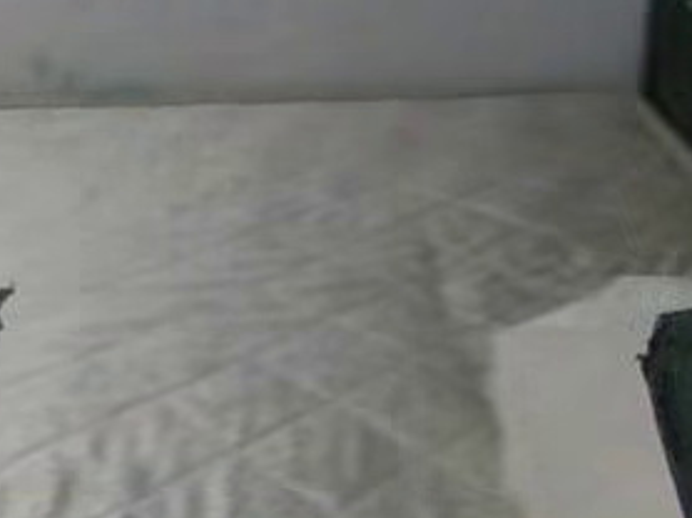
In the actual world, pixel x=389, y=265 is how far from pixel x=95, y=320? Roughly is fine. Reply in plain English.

The real-world distance between pixel x=389, y=265 and pixel x=95, y=320 is approximately 27cm.

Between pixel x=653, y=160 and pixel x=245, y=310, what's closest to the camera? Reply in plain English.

Comparing pixel x=653, y=160 with pixel x=245, y=310, the nearer to the camera is pixel x=245, y=310.

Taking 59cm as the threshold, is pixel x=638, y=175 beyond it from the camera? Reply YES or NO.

YES

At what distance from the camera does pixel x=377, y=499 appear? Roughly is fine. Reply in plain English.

From the lens, pixel x=377, y=499 is about 66cm away.

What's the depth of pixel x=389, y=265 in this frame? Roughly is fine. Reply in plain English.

In camera coordinates, pixel x=389, y=265 has a depth of 95cm.

